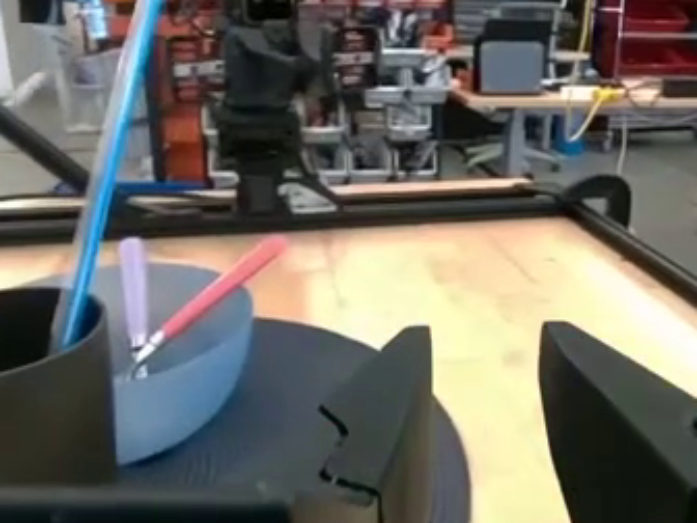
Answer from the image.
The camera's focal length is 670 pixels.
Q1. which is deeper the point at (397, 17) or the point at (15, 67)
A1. The point at (15, 67).

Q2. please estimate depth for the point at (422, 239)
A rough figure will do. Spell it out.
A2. Seventy-two centimetres.

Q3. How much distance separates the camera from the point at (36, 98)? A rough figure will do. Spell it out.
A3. Four hundred ninety-seven centimetres.

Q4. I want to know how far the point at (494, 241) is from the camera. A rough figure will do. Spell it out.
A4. Seventy-one centimetres.

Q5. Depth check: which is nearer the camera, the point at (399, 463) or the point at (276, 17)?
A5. The point at (399, 463).

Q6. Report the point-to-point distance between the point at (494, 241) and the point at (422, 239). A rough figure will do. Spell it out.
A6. Eight centimetres.

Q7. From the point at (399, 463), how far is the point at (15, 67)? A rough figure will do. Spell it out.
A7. Five hundred sixty-three centimetres.

